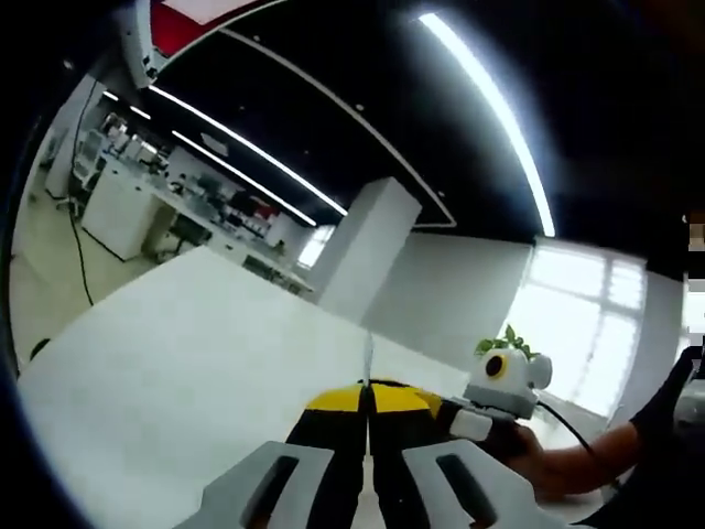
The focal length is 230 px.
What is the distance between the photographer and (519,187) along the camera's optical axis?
2.099 meters

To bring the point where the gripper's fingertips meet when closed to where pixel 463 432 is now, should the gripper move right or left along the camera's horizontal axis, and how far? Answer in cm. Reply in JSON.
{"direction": "right", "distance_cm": 7.9}

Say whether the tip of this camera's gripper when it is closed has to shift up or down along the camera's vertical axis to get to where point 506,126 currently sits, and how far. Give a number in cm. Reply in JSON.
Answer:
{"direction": "up", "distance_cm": 124.0}

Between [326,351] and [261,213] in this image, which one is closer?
[326,351]

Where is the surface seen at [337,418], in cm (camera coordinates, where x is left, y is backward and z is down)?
(1.0, -7.7, 5.3)

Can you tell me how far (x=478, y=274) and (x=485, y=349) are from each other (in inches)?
82.99

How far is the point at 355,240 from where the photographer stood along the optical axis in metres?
2.909

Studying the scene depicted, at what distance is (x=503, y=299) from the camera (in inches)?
99.12

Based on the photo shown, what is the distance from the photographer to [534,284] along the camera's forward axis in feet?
7.532

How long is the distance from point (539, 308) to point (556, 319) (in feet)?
0.902

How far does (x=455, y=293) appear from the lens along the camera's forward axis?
308.8 centimetres

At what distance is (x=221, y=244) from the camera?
73.30 inches

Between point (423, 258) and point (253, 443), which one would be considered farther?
point (423, 258)

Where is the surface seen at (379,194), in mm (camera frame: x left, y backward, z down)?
(-212, -3014, -1143)

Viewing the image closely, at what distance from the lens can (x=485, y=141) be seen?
183.6 centimetres

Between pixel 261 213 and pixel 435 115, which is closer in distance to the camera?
pixel 435 115

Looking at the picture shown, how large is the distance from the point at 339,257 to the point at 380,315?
58.39 inches

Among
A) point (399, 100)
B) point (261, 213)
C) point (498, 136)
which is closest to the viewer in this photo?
point (498, 136)

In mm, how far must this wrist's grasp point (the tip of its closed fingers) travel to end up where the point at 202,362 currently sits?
146

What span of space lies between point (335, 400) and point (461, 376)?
4.768 ft

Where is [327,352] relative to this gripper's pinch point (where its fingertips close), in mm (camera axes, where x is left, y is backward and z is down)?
(67, -312, 91)

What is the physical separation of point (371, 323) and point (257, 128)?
4.105 metres

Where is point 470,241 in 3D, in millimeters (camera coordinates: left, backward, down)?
(-1638, -3285, -570)

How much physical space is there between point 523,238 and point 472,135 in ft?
5.288

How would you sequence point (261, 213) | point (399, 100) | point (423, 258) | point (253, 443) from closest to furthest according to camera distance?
1. point (253, 443)
2. point (399, 100)
3. point (423, 258)
4. point (261, 213)

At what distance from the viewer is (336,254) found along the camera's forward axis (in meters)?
3.039

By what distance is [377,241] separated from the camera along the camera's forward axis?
306.2 centimetres
